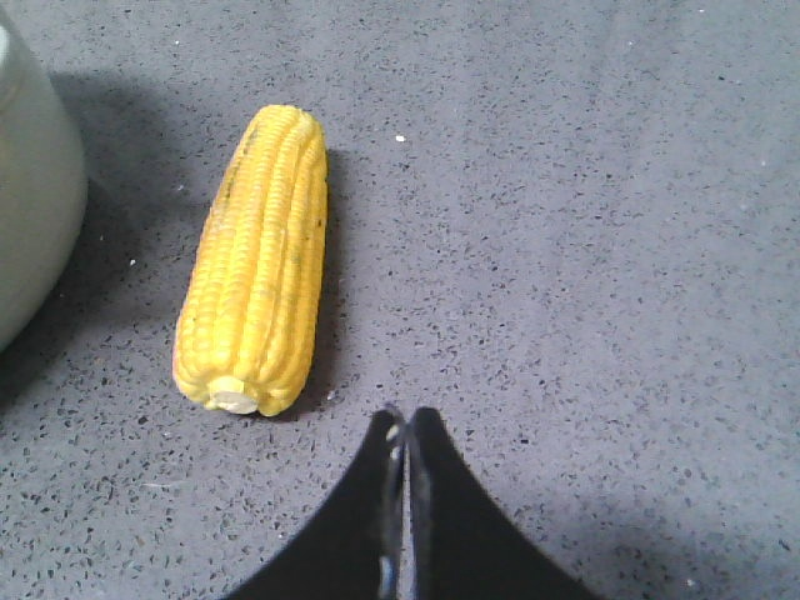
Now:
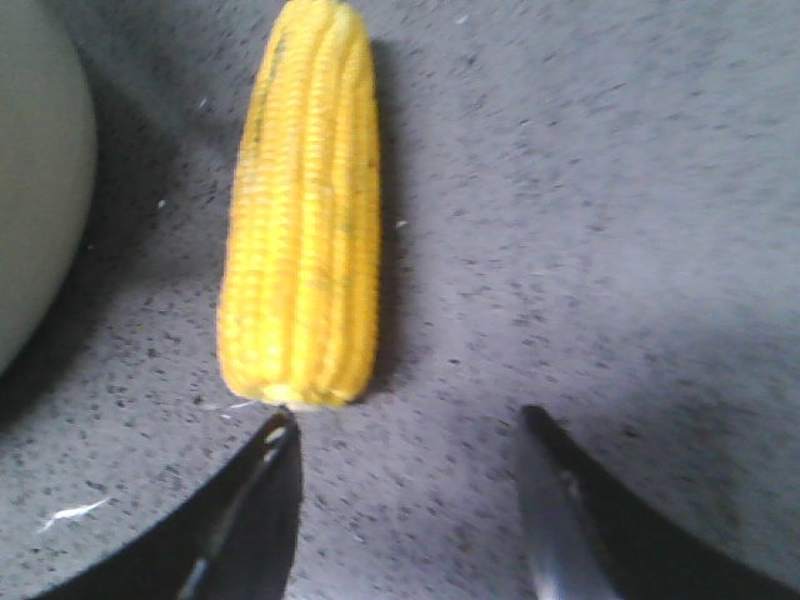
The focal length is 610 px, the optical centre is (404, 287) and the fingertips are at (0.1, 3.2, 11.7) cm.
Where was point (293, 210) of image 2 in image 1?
[252, 241]
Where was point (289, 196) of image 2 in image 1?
[250, 232]
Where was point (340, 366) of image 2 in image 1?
[280, 362]
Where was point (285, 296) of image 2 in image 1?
[239, 301]
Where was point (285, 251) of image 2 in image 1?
[242, 269]
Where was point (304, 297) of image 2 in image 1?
[254, 303]
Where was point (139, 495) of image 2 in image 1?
[72, 504]
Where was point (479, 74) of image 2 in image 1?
[412, 175]
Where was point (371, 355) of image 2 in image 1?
[307, 362]
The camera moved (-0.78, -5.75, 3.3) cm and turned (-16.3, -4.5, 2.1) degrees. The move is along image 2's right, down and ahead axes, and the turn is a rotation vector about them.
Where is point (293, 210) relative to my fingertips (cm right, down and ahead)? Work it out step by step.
Match in image 1: (252, 241)
Lens distortion: small
Without the rotation = (252, 241) rotated by (16.3, 4.5, -2.1) degrees = (289, 65)
Disparity in y = 65 − 210 = -145 px
Pixels from centre = 65 − 287 = -222 px
Depth = (focal length × move down − pixels from centre × move ahead) / disparity = (610 × (-5.75) − (-222) × 3.3) / (-145) = (-3507.5 − (-732.6)) / (-145) = -2774.9 / (-145) = 19.1 cm
Right of the camera = (x − centre x) × depth / focal length = (293 − 404) × 19.1 / 610 = -3.5 cm
Down from the camera = (y − centre y) × depth / focal length = (210 − 287) × 19.1 / 610 = -2.4 cm
From the fingertips = (right, down, depth) − fingertips = (-3.5, -2.4, 19.1) − (0.1, 3.2, 11.7) = (-3.6, -5.6, 7.4) cm
Is that point where the fingertips would close? no
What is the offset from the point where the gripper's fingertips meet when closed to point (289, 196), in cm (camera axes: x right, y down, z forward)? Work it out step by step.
Match in image 1: (250, 232)
Lens distortion: small
Without the rotation = (250, 232) rotated by (16.3, 4.5, -2.1) degrees = (286, 55)
Disparity in y = 55 − 196 = -141 px
Pixels from centre = 55 − 287 = -232 px
Depth = (focal length × move down − pixels from centre × move ahead) / disparity = (610 × (-5.75) − (-232) × 3.3) / (-141) = (-3507.5 − (-765.6)) / (-141) = -2741.9 / (-141) = 19.4 cm
Right of the camera = (x − centre x) × depth / focal length = (289 − 404) × 19.4 / 610 = -3.7 cm
Down from the camera = (y − centre y) × depth / focal length = (196 − 287) × 19.4 / 610 = -2.9 cm
From the fingertips = (right, down, depth) − fingertips = (-3.7, -2.9, 19.4) − (0.1, 3.2, 11.7) = (-3.8, -6.1, 7.7) cm
Is that point where the fingertips would close? no
